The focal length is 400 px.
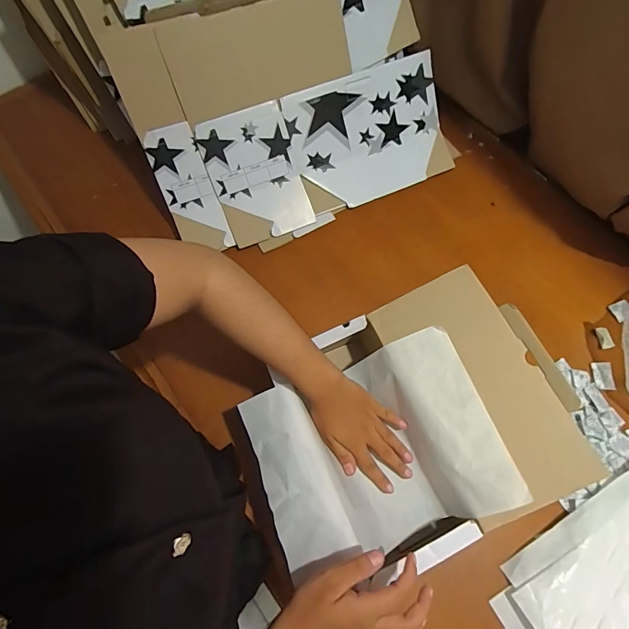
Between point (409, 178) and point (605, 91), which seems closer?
point (605, 91)

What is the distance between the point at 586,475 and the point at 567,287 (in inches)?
13.35

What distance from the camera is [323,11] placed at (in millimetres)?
608

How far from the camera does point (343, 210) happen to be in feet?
2.258

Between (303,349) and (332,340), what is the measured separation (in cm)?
7.2

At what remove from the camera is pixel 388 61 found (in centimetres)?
65.8

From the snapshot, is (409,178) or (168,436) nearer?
(168,436)

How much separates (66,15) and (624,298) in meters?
0.940

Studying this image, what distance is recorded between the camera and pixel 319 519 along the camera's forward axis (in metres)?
0.427

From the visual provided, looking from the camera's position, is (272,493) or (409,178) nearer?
(272,493)

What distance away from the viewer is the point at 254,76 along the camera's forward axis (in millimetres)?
675

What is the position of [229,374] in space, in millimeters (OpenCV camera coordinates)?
(-134, 94, 621)

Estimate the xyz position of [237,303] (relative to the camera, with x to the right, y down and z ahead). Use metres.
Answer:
(-0.074, -0.011, 0.381)

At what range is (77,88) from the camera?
0.676 meters

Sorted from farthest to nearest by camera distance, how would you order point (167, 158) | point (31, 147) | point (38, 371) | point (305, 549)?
point (31, 147)
point (167, 158)
point (305, 549)
point (38, 371)

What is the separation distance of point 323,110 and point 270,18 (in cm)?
14.6

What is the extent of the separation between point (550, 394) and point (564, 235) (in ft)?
1.191

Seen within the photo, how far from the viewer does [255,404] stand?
0.473 m

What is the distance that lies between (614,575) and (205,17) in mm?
884

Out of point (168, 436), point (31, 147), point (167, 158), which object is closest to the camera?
point (168, 436)

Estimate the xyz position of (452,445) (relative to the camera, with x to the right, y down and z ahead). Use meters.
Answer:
(0.158, 0.150, 0.451)

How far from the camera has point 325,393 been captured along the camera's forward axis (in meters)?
0.458

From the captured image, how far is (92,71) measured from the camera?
0.618m
